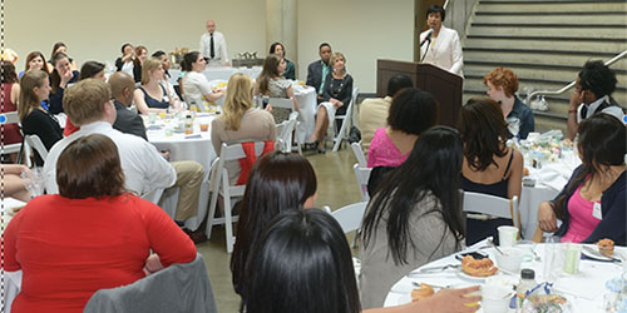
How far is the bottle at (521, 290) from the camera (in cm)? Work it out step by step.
Edges: (529, 268), (520, 312)
Actual span ~ 15.2 cm
Span in pixels = sqrt((529 - 520)**2 + (312 - 268)**2) = 45 px
Focal length ~ 660 px
Distance from the camera = focal length * actual span / span in pixels = 660 * 15.2 / 45 = 222.9 cm
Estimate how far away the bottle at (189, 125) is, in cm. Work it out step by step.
Edges: (189, 114), (189, 134)
Actual span ~ 18.0 cm
Span in pixels = 134 - 114 = 20 px
Distance from the camera = focal length * actual span / span in pixels = 660 * 18.0 / 20 = 594.0 cm
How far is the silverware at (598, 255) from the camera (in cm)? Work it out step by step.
Edges: (581, 252), (621, 259)
Actual span ~ 16.4 cm
Span in pixels = sqrt((621 - 581)**2 + (259 - 252)**2) = 41 px
Distance from the camera = focal length * actual span / span in pixels = 660 * 16.4 / 41 = 264.0 cm
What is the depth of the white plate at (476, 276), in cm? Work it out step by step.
Edges: (456, 275), (496, 274)
Actual span ~ 14.6 cm
Span in pixels = sqrt((496 - 456)**2 + (275 - 274)**2) = 40 px
Distance from the camera = focal length * actual span / span in pixels = 660 * 14.6 / 40 = 240.9 cm
